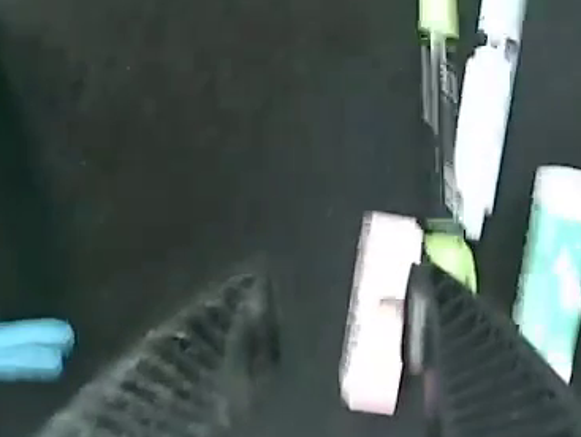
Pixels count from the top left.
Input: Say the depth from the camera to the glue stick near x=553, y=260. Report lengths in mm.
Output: 242 millimetres
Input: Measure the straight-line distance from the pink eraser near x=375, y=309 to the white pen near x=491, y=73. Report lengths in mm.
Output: 96 millimetres
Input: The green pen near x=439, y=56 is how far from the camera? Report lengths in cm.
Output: 26.1 centimetres
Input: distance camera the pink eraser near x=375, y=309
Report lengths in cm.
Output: 24.3 centimetres
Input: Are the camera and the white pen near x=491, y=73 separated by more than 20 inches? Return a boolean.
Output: False
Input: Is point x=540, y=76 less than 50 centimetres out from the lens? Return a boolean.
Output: True
